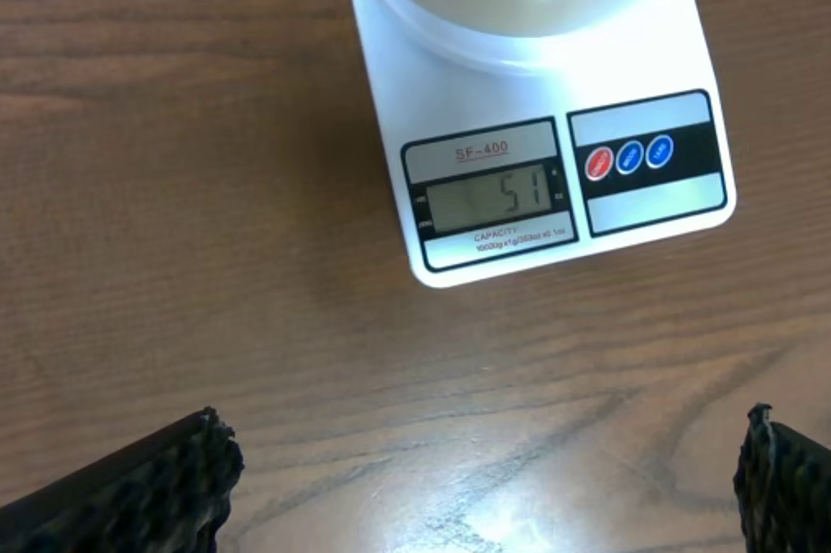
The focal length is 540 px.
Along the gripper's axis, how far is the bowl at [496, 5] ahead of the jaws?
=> 111 millimetres or so.
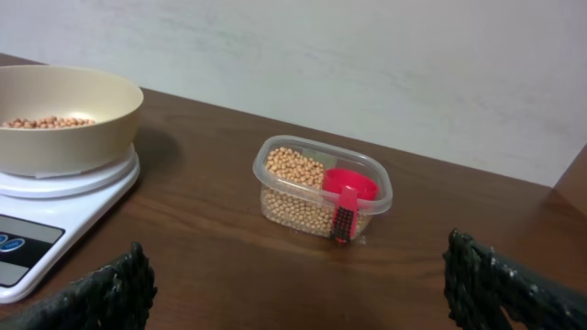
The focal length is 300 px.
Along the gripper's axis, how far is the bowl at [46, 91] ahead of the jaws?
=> 278 millimetres or so.
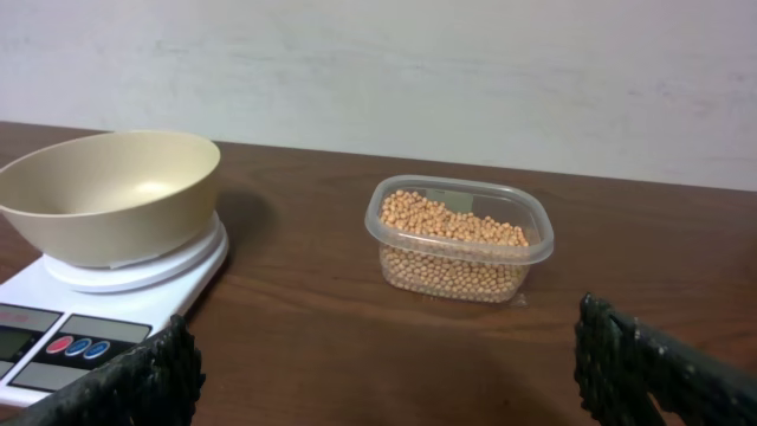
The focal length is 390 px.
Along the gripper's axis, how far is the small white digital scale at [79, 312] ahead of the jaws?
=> 155 millimetres or so.
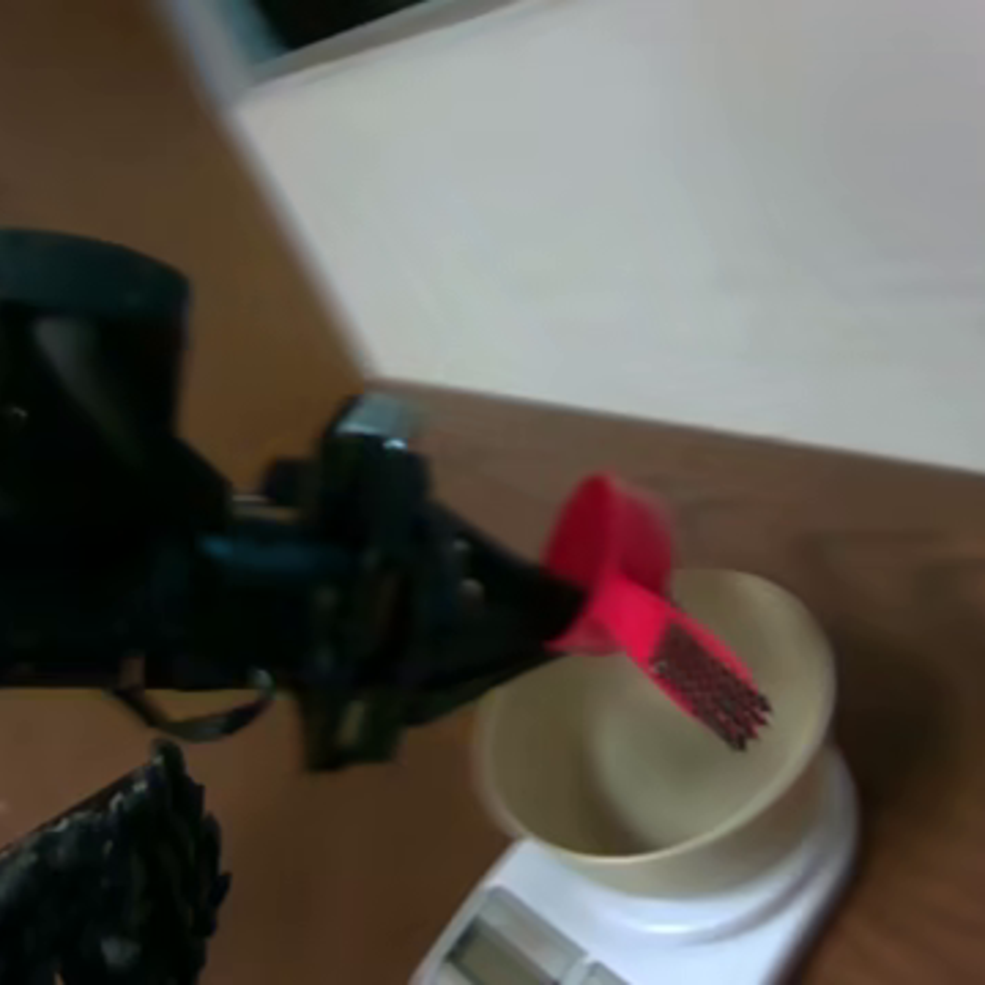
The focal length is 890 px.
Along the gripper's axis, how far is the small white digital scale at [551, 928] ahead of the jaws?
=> 225 millimetres or so.
